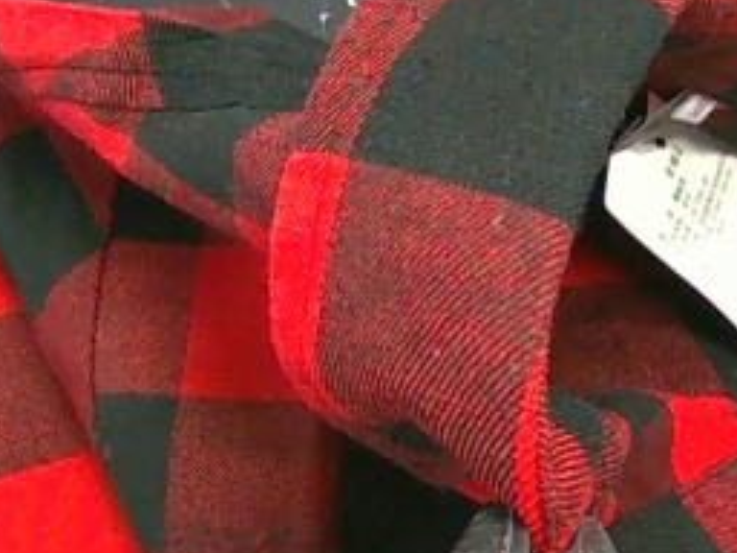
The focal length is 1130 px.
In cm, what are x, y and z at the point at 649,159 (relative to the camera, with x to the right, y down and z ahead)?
(6.1, -2.5, 24.3)

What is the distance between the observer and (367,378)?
0.14 metres

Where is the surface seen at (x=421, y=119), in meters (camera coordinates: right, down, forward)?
(0.007, -0.020, 0.151)

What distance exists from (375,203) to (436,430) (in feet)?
0.10

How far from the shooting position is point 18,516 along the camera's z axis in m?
0.25

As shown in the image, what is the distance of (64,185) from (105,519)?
0.07 metres

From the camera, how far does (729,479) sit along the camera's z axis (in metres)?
0.21

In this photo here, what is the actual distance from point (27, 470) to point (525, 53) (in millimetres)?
157

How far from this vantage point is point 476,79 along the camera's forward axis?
0.15 meters

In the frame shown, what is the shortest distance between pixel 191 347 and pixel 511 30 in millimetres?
119

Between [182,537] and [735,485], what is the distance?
115mm

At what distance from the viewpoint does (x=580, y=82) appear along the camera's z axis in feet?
0.48

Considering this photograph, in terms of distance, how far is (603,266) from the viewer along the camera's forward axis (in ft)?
0.84

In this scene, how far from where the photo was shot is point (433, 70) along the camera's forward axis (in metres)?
0.15

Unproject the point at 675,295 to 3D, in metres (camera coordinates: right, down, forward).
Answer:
(0.071, 0.004, 0.255)

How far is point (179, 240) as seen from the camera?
0.25 m

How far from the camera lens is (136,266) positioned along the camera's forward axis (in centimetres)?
25.2
